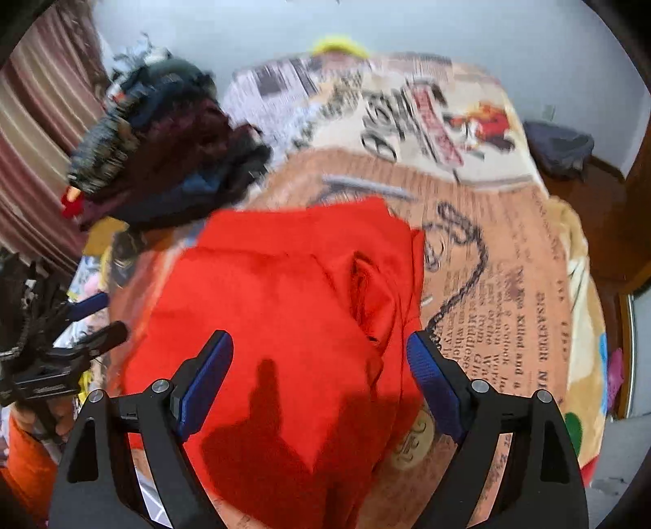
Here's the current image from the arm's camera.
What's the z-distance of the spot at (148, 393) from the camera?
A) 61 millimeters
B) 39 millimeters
A
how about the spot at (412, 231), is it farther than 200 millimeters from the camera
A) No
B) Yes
B
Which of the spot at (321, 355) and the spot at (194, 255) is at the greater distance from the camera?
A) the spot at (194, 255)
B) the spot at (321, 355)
A
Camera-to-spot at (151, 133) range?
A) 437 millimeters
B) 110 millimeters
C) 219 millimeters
C
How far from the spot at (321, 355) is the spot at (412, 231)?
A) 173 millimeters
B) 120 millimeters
A
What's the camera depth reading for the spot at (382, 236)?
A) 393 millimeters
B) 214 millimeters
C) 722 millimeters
B
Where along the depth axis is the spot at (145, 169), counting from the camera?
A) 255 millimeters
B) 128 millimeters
A
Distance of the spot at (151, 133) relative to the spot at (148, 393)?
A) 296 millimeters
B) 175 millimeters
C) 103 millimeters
A
